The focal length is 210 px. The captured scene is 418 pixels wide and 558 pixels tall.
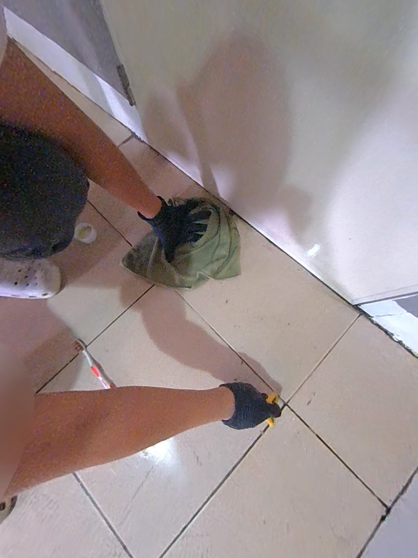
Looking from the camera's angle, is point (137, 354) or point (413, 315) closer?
point (413, 315)

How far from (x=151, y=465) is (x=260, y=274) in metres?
0.476

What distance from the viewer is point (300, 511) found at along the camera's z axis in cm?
39.5

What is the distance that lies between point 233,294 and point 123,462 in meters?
0.419

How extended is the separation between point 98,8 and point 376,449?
38.89 inches

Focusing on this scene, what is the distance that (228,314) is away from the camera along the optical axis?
49.5 centimetres

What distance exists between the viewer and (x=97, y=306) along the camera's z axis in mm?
517

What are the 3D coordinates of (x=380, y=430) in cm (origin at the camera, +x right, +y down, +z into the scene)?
(35.9, 31.6, 43.3)

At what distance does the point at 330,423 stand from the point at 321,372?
3.90 inches

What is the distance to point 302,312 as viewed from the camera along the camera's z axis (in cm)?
48.7

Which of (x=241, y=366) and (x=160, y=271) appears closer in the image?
(x=241, y=366)

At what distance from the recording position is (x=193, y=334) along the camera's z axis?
0.492 m

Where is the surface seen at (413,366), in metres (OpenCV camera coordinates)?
(0.449, 0.192, 0.453)

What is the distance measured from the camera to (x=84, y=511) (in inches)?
16.36

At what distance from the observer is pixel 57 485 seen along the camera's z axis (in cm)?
42.8

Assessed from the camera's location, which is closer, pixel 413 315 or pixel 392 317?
pixel 413 315

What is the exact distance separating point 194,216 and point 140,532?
66.7 cm

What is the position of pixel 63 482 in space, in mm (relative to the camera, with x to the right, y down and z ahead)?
(-303, 422, 429)

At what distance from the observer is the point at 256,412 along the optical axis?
14.92 inches

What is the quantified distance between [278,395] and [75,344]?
47.6 cm

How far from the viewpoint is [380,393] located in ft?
1.483
